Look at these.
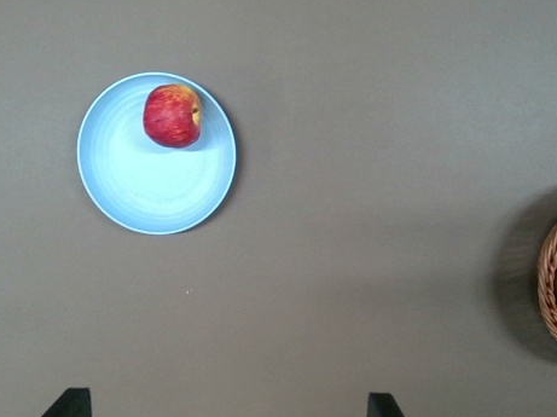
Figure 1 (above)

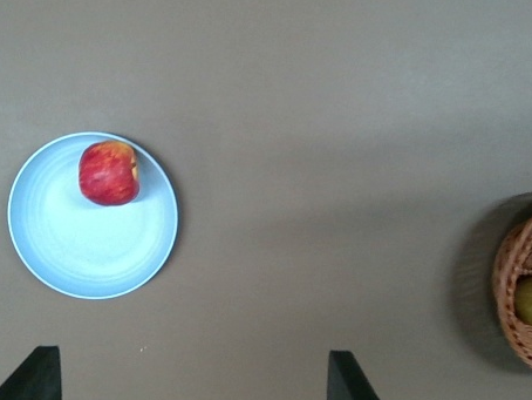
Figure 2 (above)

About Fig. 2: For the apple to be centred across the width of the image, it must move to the right.
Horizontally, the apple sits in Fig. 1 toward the left.
